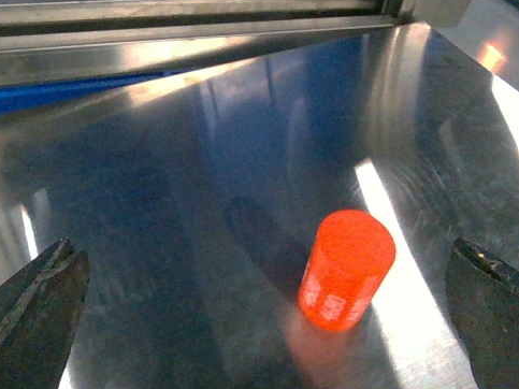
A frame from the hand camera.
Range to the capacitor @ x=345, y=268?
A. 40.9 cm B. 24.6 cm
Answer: B
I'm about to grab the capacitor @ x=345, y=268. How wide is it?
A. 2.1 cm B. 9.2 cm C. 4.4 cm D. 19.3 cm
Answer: C
